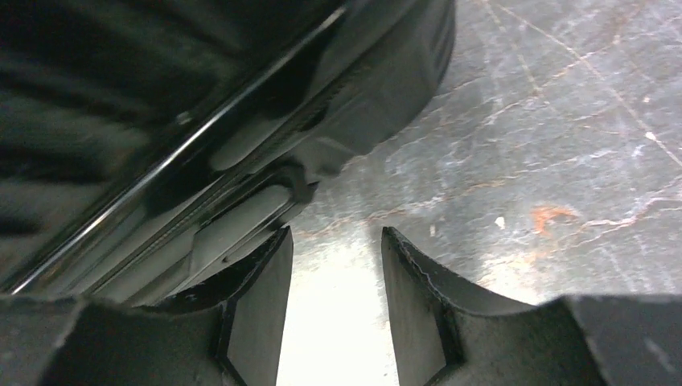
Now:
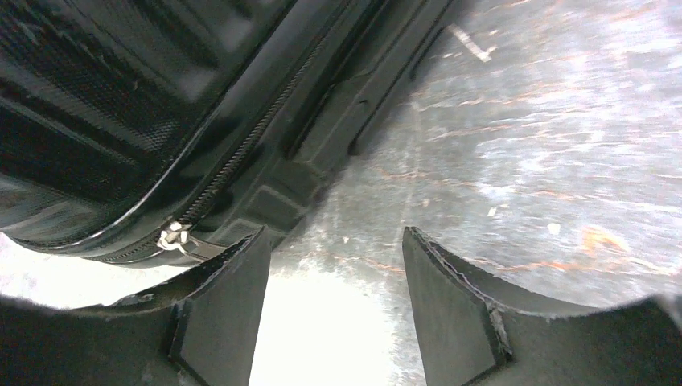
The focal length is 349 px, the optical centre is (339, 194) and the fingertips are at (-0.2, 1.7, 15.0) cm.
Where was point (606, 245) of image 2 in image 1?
[558, 219]
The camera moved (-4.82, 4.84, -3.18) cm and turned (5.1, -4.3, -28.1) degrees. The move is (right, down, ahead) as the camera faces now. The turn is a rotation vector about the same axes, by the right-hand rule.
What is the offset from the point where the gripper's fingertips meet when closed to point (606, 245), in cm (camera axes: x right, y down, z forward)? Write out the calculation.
In image 1: (558, 219)
Lens distortion: small
Corrected for the turn = (558, 219) rotated by (-5.1, 4.3, 28.1) degrees = (552, 366)
Parallax in y = 366 - 245 = 121 px
Pixels from centre = 366 - 194 = 172 px
Depth = (focal length * move down - pixels from centre * move ahead) / parallax = (349 * 4.84 - 172 * (-3.18)) / 121 = (1689.16 - (-546.96)) / 121 = 2236.12 / 121 = 18.5 cm
Right of the camera ~ 14.4 cm
Down from the camera ~ 2.8 cm
From the fingertips = (right, down, depth) - fingertips = (14.4, 2.8, 18.5) - (-0.2, 1.7, 15.0) = (14.6, 1.1, 3.5) cm
Between the fingers? no
